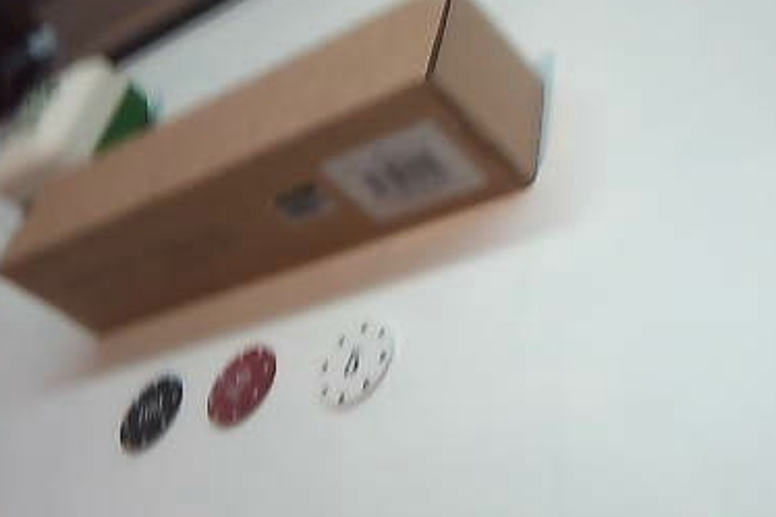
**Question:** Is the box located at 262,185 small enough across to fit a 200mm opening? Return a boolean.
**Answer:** True

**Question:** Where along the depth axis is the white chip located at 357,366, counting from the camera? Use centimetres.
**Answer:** Estimated at 37.2cm.

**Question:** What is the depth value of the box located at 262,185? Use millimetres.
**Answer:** That's 401mm.

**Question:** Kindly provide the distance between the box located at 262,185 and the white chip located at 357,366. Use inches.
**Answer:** I get 3.6in.

